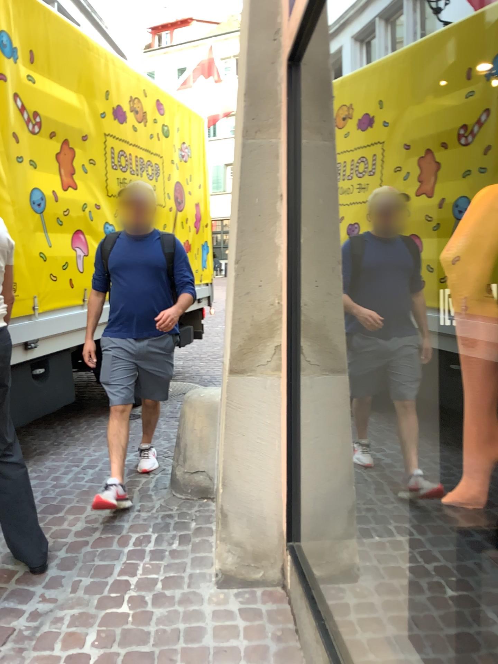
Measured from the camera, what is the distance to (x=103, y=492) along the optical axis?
2795 millimetres

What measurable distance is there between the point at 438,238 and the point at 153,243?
1464mm

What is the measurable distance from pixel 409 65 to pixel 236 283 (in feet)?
3.43

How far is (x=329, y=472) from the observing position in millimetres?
2152

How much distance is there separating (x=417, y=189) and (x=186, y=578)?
1.75 metres

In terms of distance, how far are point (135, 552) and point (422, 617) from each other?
3.86 feet

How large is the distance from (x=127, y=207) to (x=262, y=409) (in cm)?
144

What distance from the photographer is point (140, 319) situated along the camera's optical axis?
114 inches

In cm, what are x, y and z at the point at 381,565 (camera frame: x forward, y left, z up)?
(183, -44, -79)

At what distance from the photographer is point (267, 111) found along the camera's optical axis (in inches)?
82.0

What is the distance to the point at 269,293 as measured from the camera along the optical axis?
6.91 feet

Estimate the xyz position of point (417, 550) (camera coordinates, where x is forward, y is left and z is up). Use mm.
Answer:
(2133, -651, -854)

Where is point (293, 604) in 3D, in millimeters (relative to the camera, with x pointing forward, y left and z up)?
(1920, -151, -959)

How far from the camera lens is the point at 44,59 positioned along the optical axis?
325cm

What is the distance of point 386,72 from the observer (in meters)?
2.04

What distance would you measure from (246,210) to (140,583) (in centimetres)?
151

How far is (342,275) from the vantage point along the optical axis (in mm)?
2066

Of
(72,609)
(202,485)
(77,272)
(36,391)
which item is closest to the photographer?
(72,609)

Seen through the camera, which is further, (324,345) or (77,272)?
(77,272)

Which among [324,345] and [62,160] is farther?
[62,160]

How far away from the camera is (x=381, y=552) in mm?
1926

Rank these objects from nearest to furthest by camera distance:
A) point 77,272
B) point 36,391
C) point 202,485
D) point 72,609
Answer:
point 72,609 < point 202,485 < point 36,391 < point 77,272
